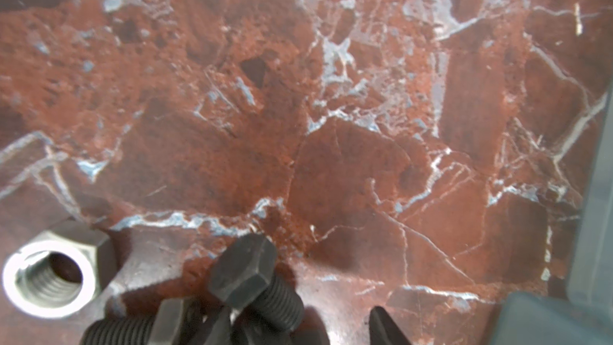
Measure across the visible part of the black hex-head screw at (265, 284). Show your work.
Actual span: about 3.7 cm
Opposite edges: (222, 252), (303, 313)
Apparent span = sqrt((303 - 222)^2 + (313 - 252)^2) = 101 px
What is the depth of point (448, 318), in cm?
12.5
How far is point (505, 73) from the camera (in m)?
0.110
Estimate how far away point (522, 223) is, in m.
0.126
